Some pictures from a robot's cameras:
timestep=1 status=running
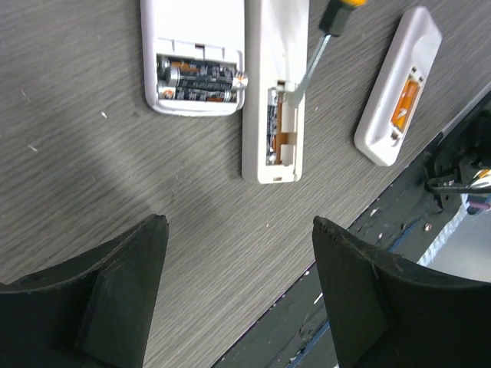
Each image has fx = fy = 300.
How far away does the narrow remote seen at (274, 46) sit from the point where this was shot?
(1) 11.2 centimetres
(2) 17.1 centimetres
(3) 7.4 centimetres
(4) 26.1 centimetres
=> (2) 17.1 centimetres
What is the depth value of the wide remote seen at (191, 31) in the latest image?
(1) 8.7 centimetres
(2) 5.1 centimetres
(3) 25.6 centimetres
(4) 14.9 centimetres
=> (4) 14.9 centimetres
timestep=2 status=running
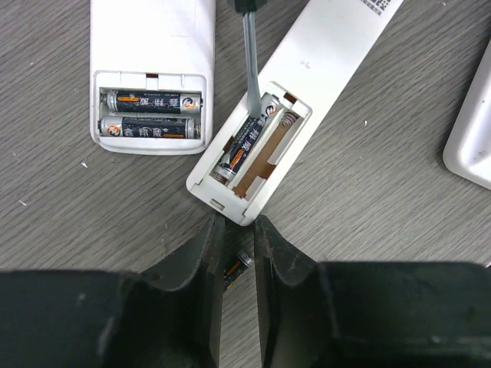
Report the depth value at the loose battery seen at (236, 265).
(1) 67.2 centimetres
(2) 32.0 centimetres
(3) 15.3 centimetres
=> (3) 15.3 centimetres
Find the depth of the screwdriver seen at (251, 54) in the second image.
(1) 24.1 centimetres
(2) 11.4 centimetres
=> (2) 11.4 centimetres
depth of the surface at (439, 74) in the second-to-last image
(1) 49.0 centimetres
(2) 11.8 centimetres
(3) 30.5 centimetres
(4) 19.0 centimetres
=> (3) 30.5 centimetres
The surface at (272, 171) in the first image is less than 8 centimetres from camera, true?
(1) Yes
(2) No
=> (2) No
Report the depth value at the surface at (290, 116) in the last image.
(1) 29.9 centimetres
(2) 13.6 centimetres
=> (2) 13.6 centimetres
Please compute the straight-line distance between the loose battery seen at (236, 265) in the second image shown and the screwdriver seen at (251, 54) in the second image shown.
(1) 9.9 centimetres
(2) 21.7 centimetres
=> (1) 9.9 centimetres
